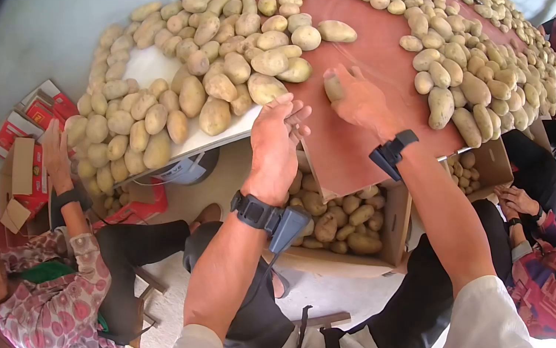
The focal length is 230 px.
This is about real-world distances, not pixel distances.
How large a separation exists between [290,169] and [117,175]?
1.402ft

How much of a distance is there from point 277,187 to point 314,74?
1.002 feet

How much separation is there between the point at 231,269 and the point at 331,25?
545mm

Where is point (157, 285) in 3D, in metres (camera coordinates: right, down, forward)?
(-0.525, 0.460, 0.779)

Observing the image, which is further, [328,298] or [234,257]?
[328,298]

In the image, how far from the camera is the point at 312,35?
432 millimetres

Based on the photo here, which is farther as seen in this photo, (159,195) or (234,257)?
(159,195)

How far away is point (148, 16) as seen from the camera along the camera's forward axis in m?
0.524

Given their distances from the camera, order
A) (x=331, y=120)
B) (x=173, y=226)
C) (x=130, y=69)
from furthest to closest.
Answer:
(x=173, y=226)
(x=130, y=69)
(x=331, y=120)

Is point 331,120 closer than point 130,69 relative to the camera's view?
Yes

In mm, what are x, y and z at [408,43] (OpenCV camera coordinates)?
(336, -355, 459)

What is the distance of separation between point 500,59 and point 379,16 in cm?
40.8

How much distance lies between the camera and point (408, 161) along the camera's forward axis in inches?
11.34

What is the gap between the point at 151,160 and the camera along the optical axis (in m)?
0.432

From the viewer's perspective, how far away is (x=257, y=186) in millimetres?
286

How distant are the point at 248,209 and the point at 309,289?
0.634m

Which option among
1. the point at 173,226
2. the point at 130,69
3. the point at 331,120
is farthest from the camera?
the point at 173,226

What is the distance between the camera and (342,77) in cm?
37.0

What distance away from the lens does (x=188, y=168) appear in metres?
0.689

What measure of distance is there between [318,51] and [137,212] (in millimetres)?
766

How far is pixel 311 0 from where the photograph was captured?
1.778ft

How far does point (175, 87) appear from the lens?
0.467m

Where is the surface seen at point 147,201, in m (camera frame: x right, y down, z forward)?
(-0.479, 0.096, 0.727)
